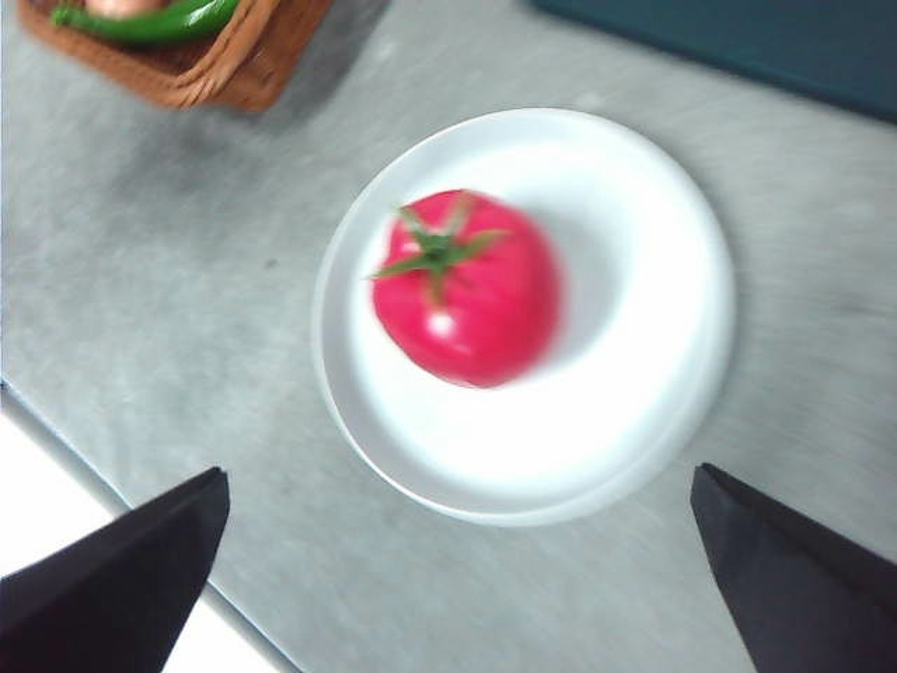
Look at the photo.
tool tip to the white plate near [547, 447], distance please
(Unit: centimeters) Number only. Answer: 15.0
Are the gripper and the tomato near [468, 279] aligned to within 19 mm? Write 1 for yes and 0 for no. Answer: 1
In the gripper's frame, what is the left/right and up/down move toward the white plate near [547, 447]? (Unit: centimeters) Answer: right by 3.6 and down by 7.0
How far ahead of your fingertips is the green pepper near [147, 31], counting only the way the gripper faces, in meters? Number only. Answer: 0.303
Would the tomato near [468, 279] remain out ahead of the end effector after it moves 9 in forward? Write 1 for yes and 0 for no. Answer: 0
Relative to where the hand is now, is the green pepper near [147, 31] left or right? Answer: left
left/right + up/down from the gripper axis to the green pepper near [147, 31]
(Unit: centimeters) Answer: left by 18.1 and up by 10.3
